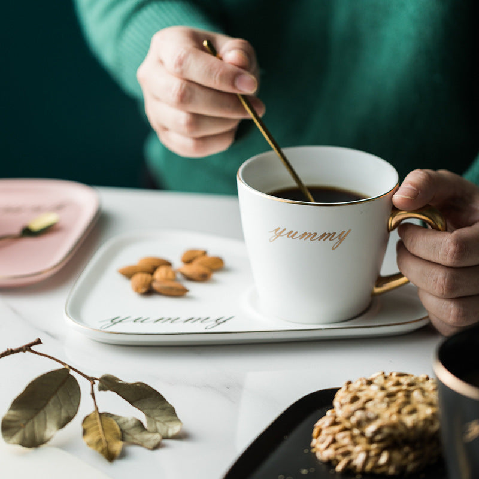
[request] From this vantage point, how far off is the gold rim of mug at (x=310, y=203)?
A) 17.9 inches
B) 4.8 inches
C) 9.3 inches
D) 34.8 inches
[reply] A
[request] Answer this for the image: the point at (x=478, y=373) closer to the camera than the white ceramic mug at (x=321, y=234)?
A) No
B) Yes
[reply] B
[request] Depth to the almond at (x=169, y=288), please.
A) 6.7 inches
B) 20.6 inches
C) 11.8 inches
D) 36.2 inches
[reply] B
[request] Estimate the distance from the camera to the gold spoon at (x=265, y=132).
A) 40.1 inches
B) 20.0 inches
[reply] B
[request] please estimate depth for the point at (x=85, y=230)
A) 23.8 inches
B) 14.0 inches
[reply] A
[request] For this image, determine the depth of the point at (x=455, y=110).
A) 28.3 inches
B) 57.0 inches
C) 230.1 inches
D) 114.5 inches
[reply] A
[request] What is the distance between the camera and the point at (x=162, y=223)?
A) 45.3 inches
B) 25.2 inches
[reply] B
